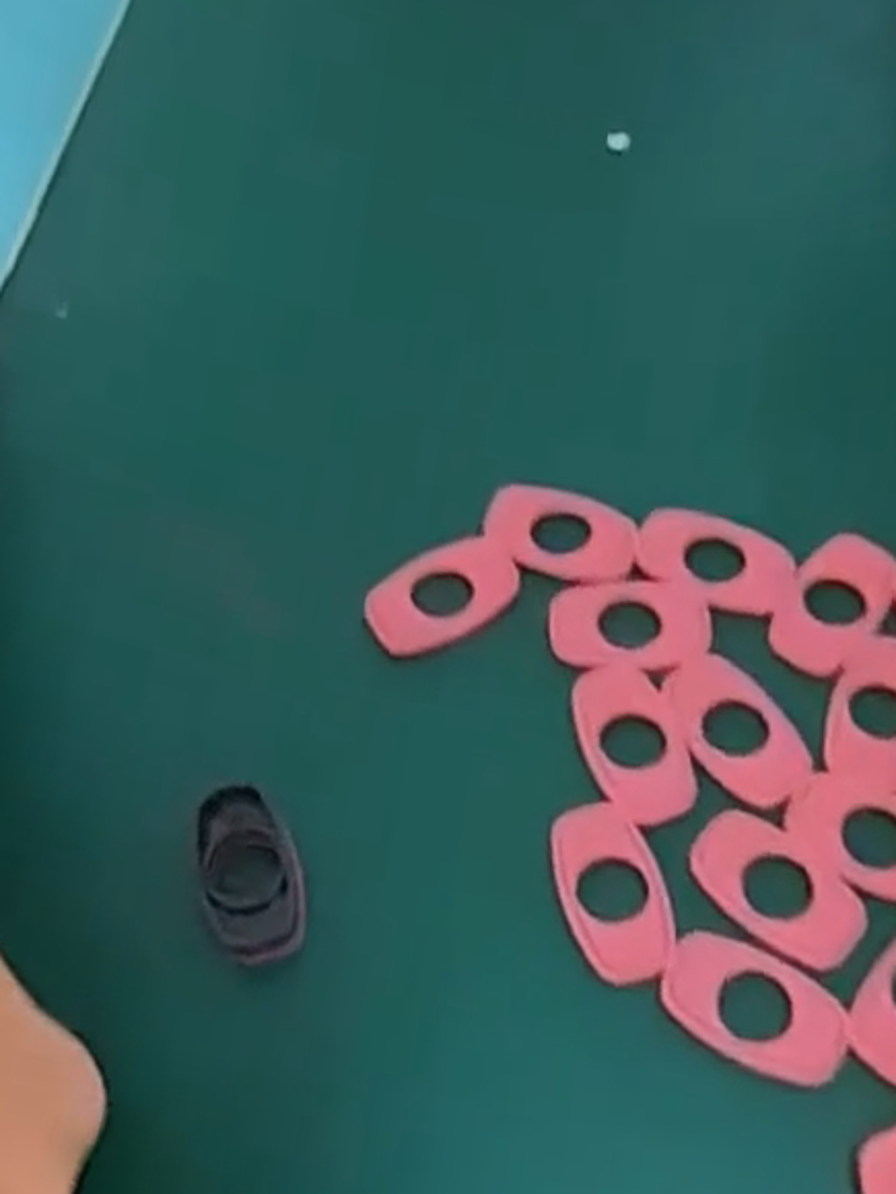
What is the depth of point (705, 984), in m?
0.234
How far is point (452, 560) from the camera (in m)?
0.279
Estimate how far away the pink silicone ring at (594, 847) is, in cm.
24.8
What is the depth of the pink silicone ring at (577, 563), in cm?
28.8
